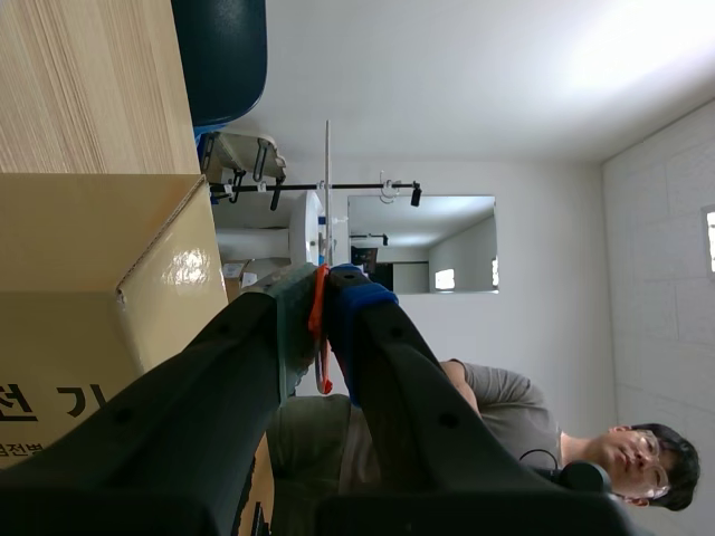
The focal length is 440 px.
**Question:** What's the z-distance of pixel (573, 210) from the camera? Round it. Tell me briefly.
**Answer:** Maybe 2.5m.

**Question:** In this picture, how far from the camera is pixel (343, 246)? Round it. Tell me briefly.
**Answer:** Maybe 2.6m.

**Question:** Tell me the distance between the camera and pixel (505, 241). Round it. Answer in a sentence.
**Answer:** I'd estimate 2.5m.

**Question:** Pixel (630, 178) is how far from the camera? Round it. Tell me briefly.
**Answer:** 2.3m, roughly.

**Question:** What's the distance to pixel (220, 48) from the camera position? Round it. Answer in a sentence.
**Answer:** It's roughly 0.5m from the lens.

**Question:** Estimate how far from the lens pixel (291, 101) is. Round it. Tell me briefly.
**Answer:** Around 1.8m.

